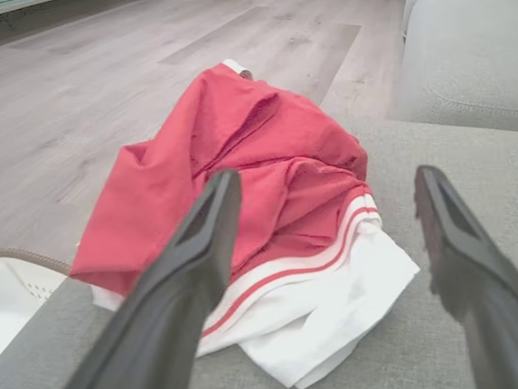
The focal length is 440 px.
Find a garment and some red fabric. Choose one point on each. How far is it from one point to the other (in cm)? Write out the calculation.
Garment: at (322, 271), depth ≈ 26.1 cm
Red fabric: at (246, 127), depth ≈ 31.3 cm
Gap in the image plane ≈ 10.3 cm
Depth gap = 31.3 - 26.1 = 5.2 cm
Distance = √(gap in the image plane² + depth gap²) = √(10.3² + 5.2²) = 11.5 cm
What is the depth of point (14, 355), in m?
0.253
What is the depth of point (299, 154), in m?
0.292
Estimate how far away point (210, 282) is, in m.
0.081
